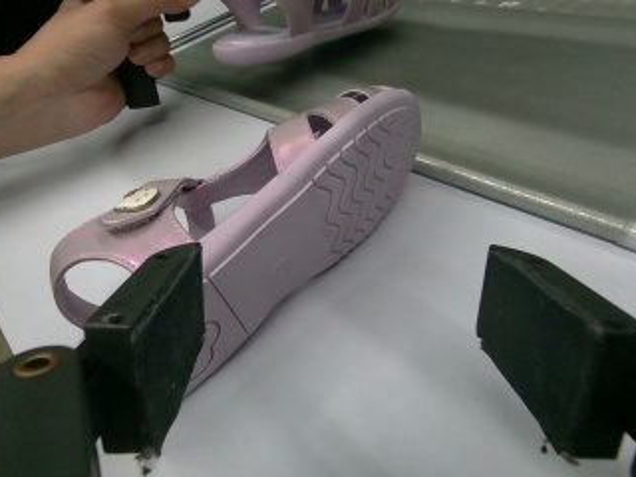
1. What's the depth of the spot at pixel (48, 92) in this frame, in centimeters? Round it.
27
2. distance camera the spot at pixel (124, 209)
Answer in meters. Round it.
0.15
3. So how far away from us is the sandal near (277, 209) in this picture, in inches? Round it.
6
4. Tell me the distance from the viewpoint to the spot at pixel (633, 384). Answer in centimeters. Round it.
7
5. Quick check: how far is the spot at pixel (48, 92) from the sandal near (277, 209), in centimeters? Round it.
22
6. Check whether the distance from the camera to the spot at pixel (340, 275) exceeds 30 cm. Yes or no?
no
